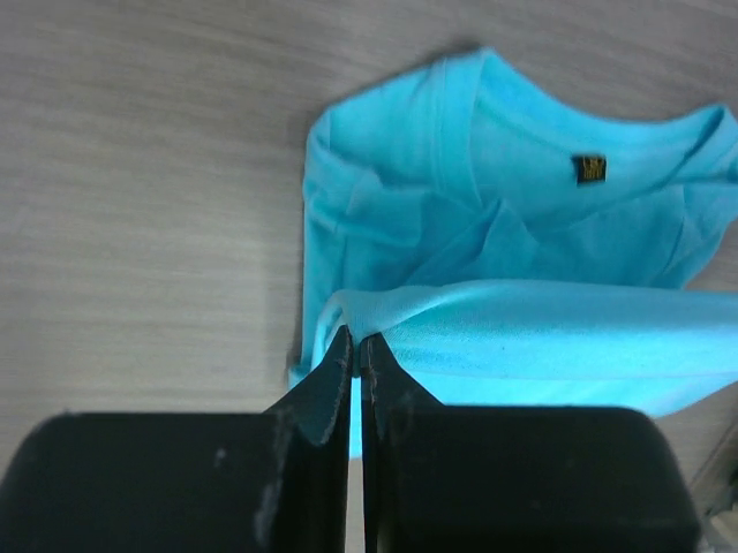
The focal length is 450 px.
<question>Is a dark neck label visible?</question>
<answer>Yes.</answer>
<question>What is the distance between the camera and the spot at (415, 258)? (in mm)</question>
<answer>Its depth is about 249 mm.</answer>
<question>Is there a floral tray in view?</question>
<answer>No.</answer>
